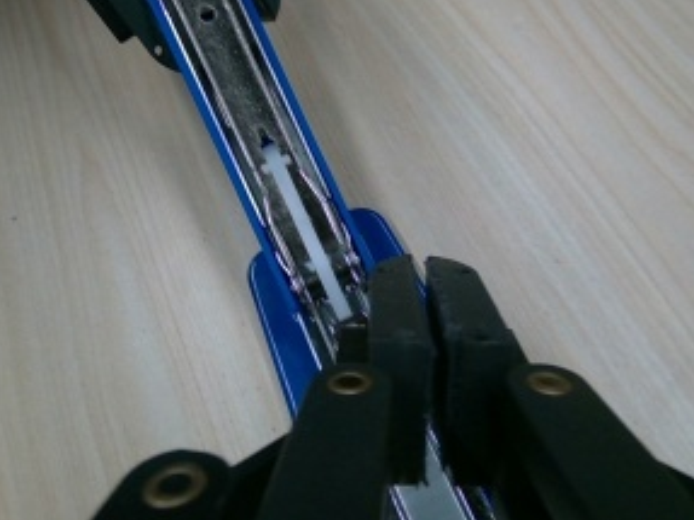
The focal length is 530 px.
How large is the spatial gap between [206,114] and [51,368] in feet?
0.337

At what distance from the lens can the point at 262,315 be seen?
6.42 inches

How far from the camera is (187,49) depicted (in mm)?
140

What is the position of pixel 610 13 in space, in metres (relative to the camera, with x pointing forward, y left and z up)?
(0.200, -0.103, 0.096)

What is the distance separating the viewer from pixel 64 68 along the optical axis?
0.223 m

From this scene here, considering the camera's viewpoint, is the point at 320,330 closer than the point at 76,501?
Yes

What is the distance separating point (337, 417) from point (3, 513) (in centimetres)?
15.5

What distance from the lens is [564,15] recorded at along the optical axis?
202mm

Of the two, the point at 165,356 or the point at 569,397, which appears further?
the point at 165,356

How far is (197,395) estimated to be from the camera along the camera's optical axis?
16.8 cm

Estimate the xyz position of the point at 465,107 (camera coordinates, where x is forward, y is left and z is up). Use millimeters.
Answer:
(193, -44, 56)

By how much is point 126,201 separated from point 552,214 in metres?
0.152

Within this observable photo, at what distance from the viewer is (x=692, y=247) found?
0.537ft

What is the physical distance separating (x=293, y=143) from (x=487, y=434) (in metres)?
0.093

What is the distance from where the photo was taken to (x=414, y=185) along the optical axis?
18.4 centimetres

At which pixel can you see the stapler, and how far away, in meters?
(262, 134), 0.141 meters

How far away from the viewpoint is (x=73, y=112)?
21.5cm

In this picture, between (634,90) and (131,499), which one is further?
(634,90)
